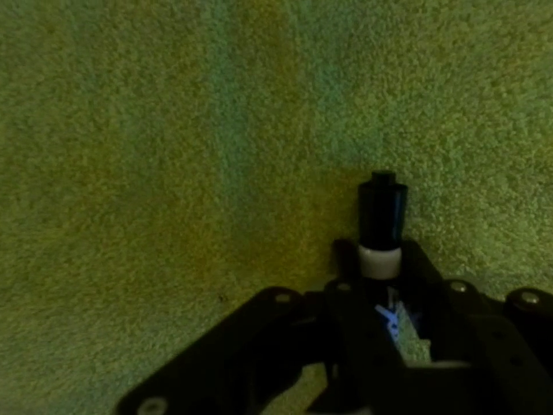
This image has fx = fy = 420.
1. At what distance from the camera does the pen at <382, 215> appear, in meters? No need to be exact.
About 0.15 meters.
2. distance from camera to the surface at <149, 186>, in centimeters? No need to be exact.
About 17 centimeters.
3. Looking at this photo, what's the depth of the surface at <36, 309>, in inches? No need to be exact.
About 7 inches.
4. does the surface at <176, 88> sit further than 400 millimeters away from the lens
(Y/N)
N.
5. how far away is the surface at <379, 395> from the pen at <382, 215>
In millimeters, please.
About 84 millimeters.
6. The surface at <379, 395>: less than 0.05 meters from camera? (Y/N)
N.
